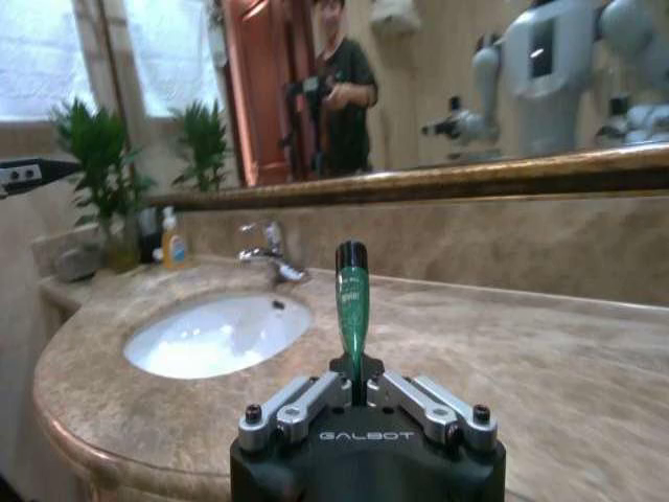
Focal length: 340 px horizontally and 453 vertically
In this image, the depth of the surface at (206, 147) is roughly 1.4 m.
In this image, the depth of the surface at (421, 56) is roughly 3.0 m.
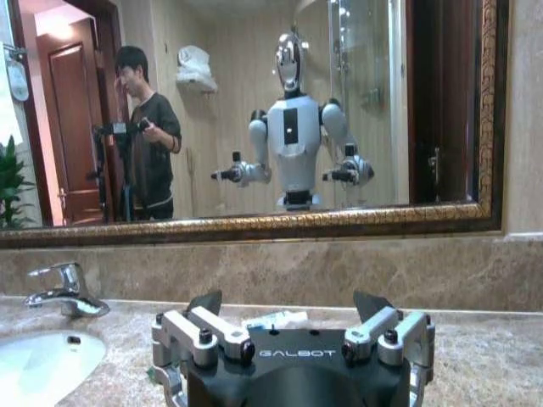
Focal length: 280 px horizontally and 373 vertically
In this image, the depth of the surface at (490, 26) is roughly 0.5 m.
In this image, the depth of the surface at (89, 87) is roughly 2.3 m.
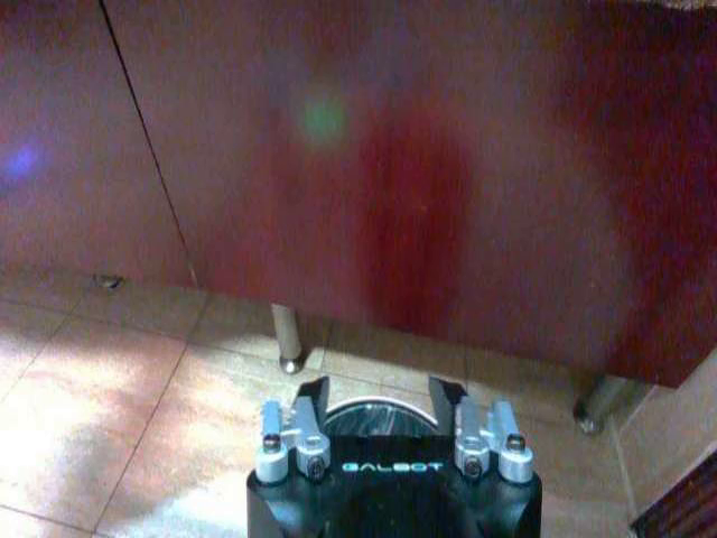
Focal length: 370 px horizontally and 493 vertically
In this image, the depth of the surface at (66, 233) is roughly 0.6 m.
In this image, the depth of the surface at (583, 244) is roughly 0.4 m.
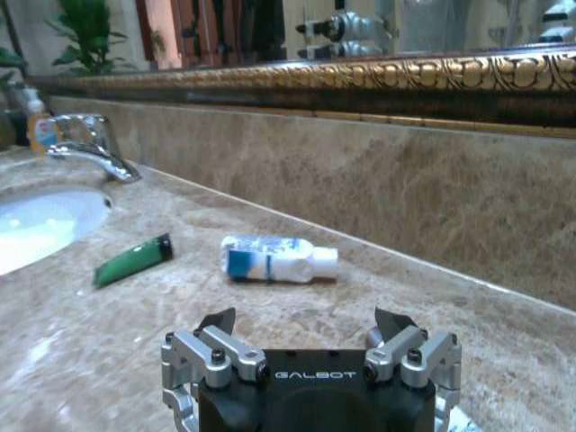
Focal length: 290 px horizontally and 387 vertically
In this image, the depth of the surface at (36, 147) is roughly 1.0 m.
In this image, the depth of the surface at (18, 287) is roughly 0.4 m.
